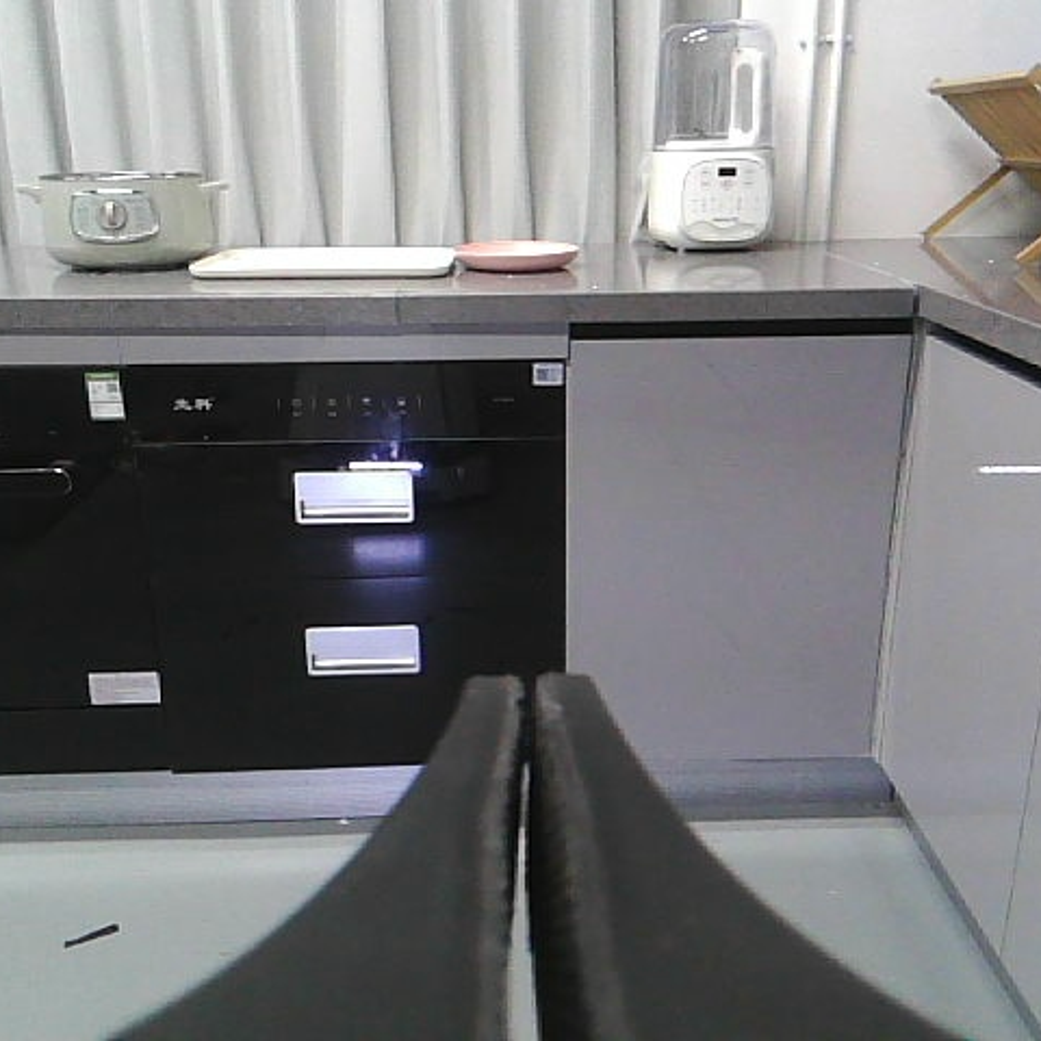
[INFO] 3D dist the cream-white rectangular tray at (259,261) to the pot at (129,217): 19.1 centimetres
